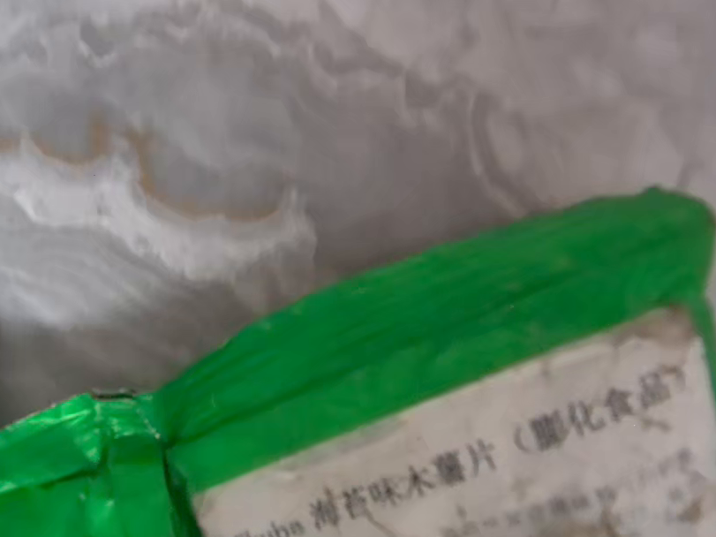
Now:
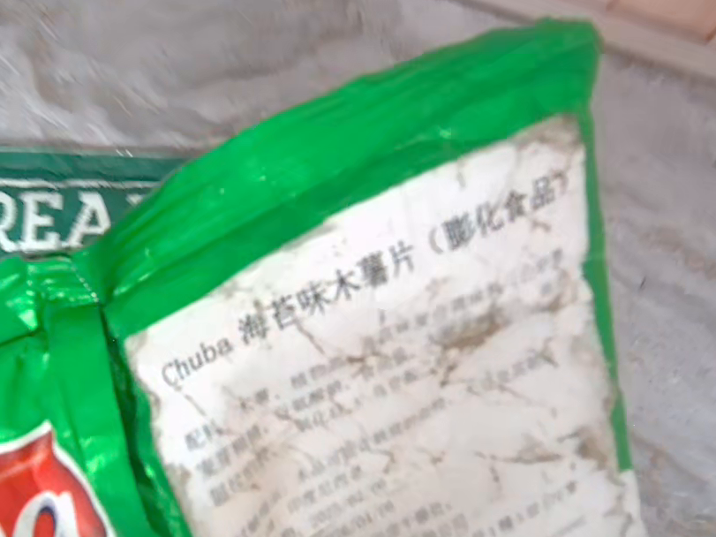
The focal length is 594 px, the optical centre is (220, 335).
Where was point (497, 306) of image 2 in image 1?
moved
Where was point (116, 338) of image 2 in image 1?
moved
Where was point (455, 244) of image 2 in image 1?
moved
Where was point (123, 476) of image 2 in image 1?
moved
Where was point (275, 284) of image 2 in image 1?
moved
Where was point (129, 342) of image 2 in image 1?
moved
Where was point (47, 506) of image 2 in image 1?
moved
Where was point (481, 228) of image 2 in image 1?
moved
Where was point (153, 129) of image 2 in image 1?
out of view
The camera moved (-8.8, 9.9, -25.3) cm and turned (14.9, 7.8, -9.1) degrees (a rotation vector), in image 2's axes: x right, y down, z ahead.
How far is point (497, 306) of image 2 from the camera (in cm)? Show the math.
Match in image 1: it moved, so can't triangulate
Depth ≈ 9.8 cm
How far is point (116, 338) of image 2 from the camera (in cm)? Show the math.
Match in image 1: it moved, so can't triangulate
Depth ≈ 9.9 cm
